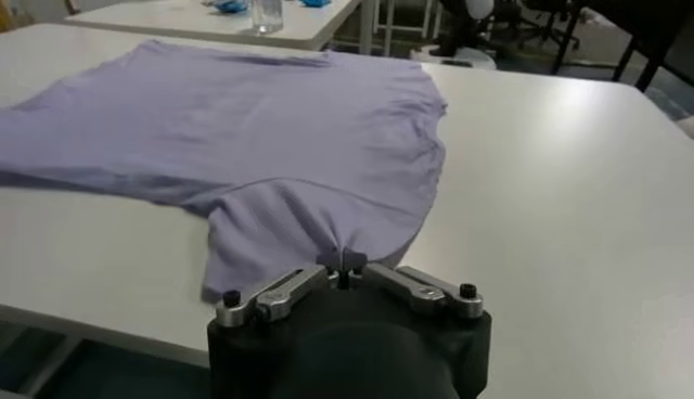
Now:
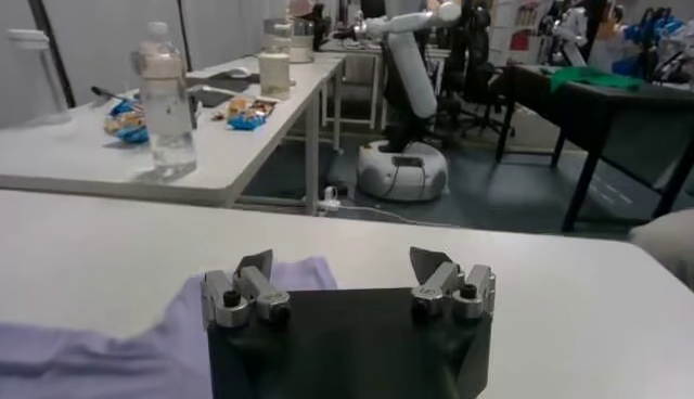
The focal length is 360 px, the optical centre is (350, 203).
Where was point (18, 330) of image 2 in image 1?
[205, 94]
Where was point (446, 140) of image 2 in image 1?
[501, 51]
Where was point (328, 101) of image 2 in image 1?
[380, 6]
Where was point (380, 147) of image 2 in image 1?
[430, 51]
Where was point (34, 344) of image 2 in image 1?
[217, 99]
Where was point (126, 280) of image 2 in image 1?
[256, 79]
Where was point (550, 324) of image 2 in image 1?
[539, 116]
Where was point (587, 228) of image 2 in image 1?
hidden
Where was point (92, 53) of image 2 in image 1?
out of view
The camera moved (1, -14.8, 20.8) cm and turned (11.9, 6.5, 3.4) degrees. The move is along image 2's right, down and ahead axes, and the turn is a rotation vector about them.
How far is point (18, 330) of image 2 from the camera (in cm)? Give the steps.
Match in image 1: (205, 94)
Lens distortion: small
Without the rotation = (205, 94) rotated by (-11.9, -6.5, -3.4) degrees = (158, 178)
Parallax in y = 178 − 330 = -152 px
Pixels from centre = 178 − 203 = -25 px
Depth = (focal length × move down − pixels from centre × move ahead) ÷ parallax = (360 × (-14.8) − (-25) × 20.8) ÷ (-152) = (-5328 − (-520)) ÷ (-152) = -4808 ÷ (-152) = 31.6 cm
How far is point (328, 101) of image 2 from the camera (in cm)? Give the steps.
Match in image 1: (380, 6)
Lens distortion: small
Without the rotation = (380, 6) rotated by (-11.9, -6.5, -3.4) degrees = (330, 94)
Parallax in y = 94 − 101 = -7 px, too small to triangulate
Depth by eye ≈ 410.2 cm
